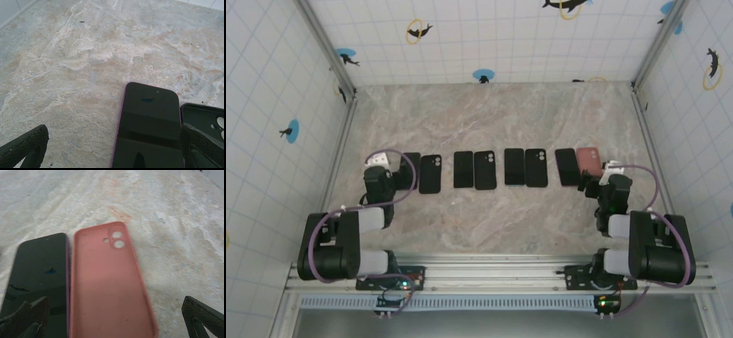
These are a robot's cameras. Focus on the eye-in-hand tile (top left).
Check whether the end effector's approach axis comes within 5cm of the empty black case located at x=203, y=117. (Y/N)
N
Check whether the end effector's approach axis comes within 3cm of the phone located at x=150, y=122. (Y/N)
N
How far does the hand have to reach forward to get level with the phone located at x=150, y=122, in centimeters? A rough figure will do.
5cm
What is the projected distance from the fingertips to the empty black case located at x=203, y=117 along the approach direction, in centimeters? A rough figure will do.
6cm
